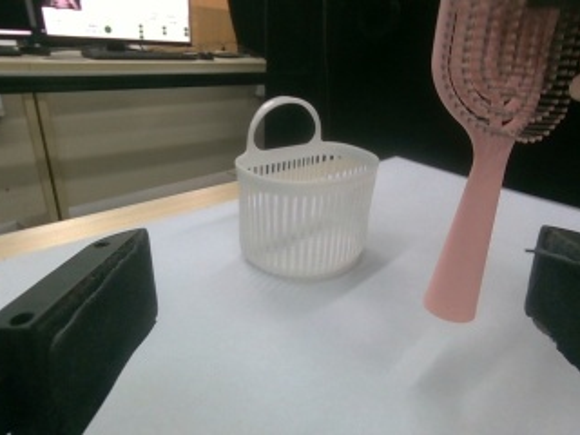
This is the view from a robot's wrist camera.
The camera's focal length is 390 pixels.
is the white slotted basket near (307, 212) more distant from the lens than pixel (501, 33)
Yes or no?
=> yes
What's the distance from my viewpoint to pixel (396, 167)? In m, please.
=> Estimated at 0.646 metres.
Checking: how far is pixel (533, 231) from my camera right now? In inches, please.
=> 18.2 inches.
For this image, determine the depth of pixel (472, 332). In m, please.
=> About 0.292 metres.
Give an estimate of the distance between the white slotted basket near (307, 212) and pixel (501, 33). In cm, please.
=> roughly 17.5 centimetres
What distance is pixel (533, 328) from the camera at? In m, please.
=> It's roughly 0.299 metres from the lens.
